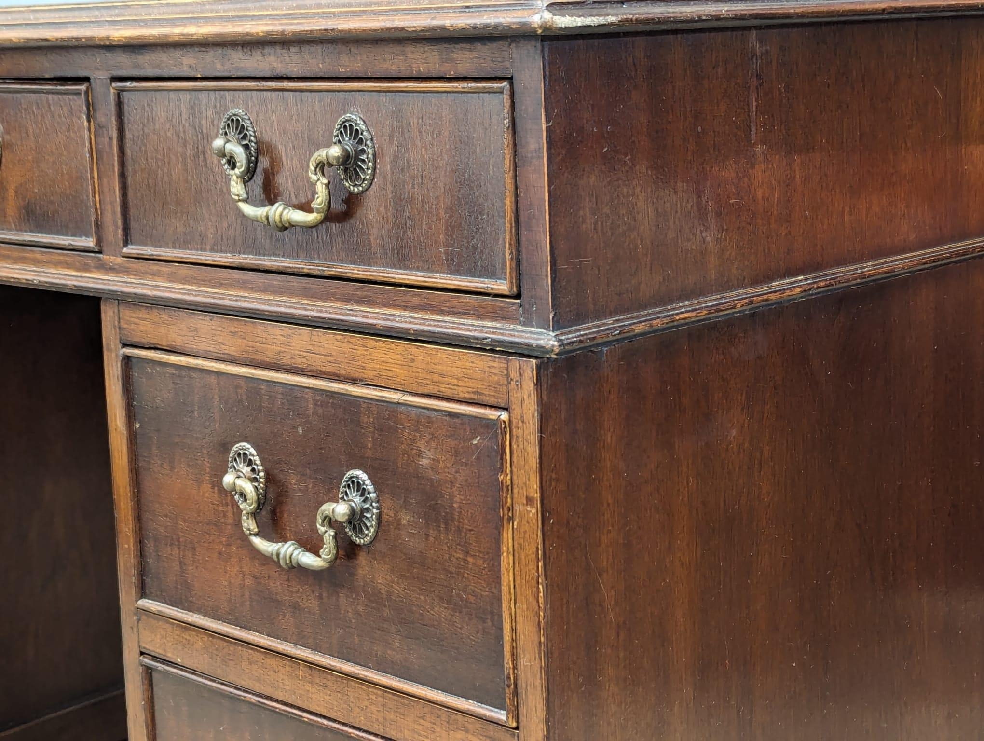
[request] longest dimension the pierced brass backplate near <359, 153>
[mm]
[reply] 41mm
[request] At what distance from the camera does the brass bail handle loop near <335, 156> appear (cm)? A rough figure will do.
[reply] 103cm
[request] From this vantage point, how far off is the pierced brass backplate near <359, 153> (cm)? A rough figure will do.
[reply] 104cm
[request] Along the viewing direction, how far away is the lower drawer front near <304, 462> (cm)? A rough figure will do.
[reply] 111cm
